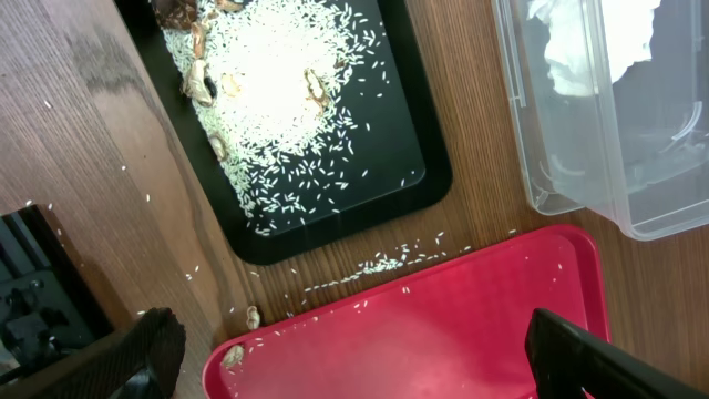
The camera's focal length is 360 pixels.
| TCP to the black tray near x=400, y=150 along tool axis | 24cm |
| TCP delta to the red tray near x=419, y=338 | right 7cm, down 22cm, forward 20cm |
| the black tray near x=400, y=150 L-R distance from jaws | right 4cm |
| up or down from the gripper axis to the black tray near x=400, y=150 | down |
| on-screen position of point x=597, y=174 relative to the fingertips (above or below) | above |
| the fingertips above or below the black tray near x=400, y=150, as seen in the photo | below |
